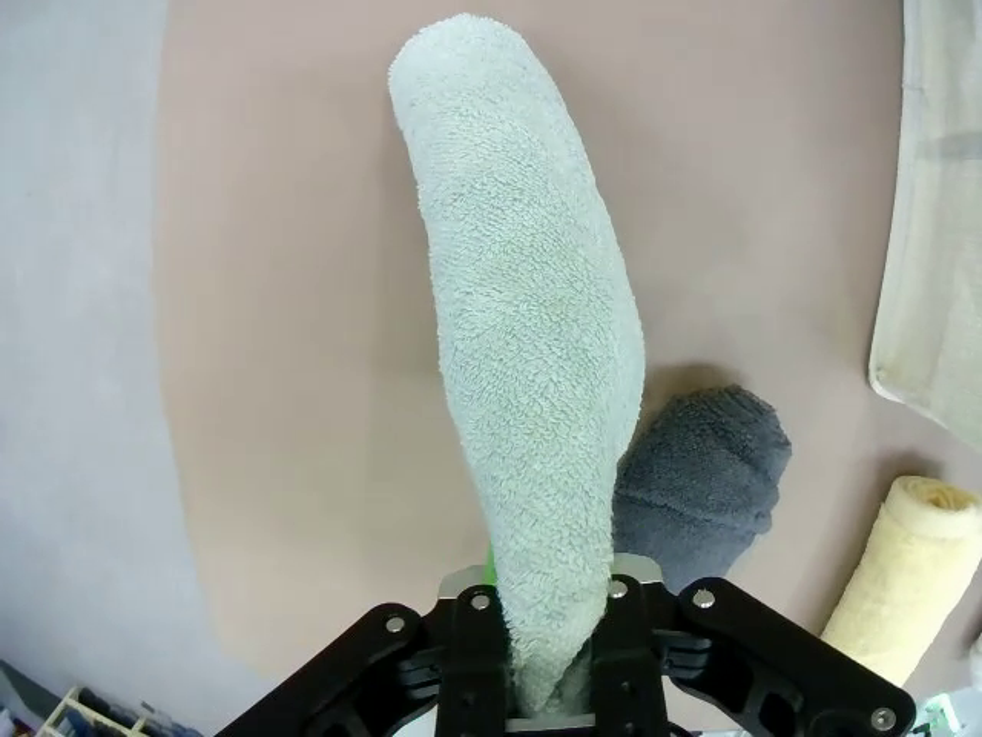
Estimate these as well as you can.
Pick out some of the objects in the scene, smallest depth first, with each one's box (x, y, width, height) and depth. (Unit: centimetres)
1. dark gray rolled towel: [614, 385, 178, 208]; 23.1 cm
2. yellow rolled towel: [822, 476, 160, 210]; 23.6 cm

